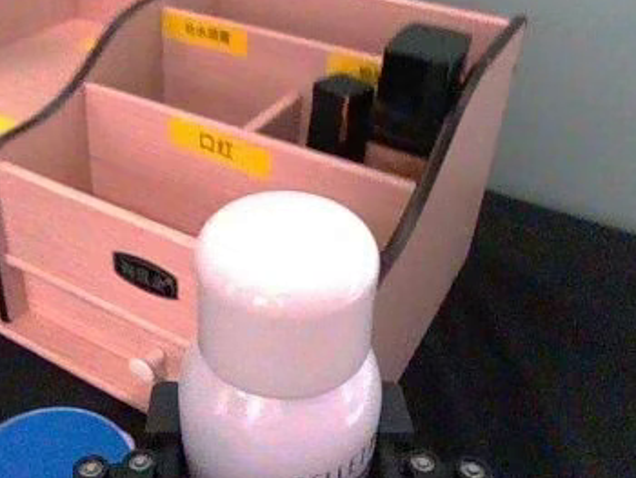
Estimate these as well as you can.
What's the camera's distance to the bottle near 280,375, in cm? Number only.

12.7

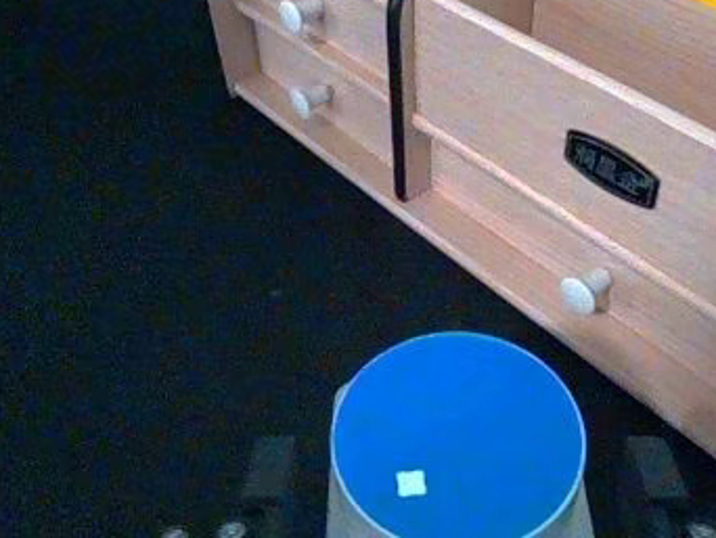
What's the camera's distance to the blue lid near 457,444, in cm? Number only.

17.4

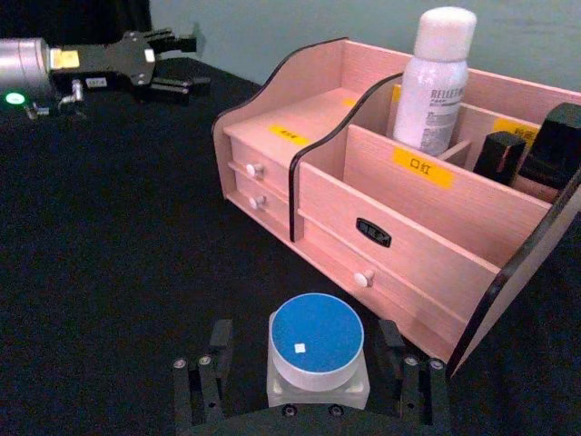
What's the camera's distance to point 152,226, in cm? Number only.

36.7

